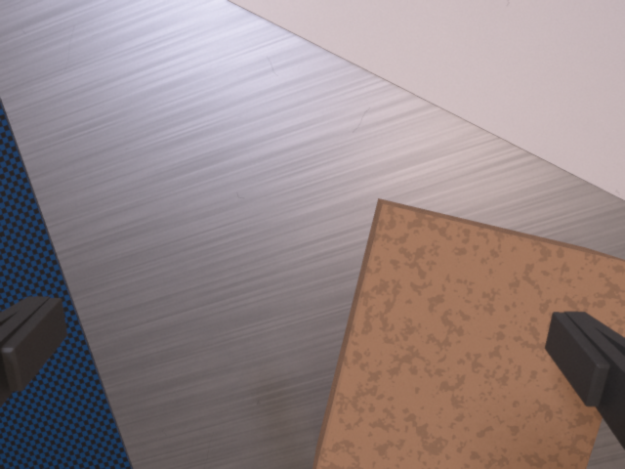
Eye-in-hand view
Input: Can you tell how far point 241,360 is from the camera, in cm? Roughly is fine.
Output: 20
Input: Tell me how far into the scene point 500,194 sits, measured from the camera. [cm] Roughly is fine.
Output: 18
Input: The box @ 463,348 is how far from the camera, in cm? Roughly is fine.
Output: 15
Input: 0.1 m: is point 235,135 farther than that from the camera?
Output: yes
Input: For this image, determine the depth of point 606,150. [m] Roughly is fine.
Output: 0.18
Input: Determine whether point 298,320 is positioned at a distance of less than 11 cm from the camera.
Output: no
